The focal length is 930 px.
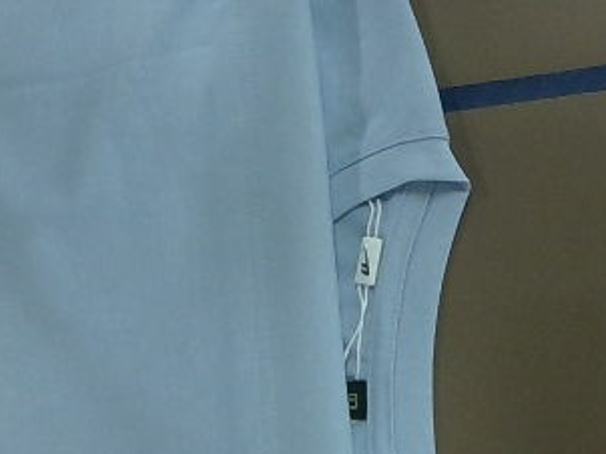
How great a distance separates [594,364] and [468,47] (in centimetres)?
13.0

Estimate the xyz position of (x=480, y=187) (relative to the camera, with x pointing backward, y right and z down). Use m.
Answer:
(-0.345, 0.067, -0.015)

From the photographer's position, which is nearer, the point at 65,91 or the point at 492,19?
the point at 492,19

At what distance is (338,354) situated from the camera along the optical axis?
348 millimetres

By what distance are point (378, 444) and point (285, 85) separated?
146 mm

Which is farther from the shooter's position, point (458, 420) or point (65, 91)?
point (65, 91)

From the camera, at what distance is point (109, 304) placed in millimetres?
394

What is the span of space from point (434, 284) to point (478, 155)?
5.2 cm

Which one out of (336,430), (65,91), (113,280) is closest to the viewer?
(336,430)

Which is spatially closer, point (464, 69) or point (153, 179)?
point (464, 69)

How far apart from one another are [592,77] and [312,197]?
0.118m

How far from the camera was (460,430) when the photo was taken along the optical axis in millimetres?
334

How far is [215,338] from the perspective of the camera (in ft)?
1.221

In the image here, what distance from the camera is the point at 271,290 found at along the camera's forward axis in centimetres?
36.4

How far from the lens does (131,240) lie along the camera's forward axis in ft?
1.298

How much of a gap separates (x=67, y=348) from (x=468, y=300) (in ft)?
0.546

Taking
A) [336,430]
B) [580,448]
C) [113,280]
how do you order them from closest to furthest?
[580,448] < [336,430] < [113,280]

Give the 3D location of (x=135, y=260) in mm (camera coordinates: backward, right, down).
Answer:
(-393, -67, 13)

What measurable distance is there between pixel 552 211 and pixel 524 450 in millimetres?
86

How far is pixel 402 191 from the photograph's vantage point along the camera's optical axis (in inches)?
13.98

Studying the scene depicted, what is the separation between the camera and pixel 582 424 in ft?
1.045

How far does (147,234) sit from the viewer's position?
0.393 meters

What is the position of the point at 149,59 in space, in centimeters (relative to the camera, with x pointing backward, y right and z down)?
(-40.9, -6.5, -7.2)
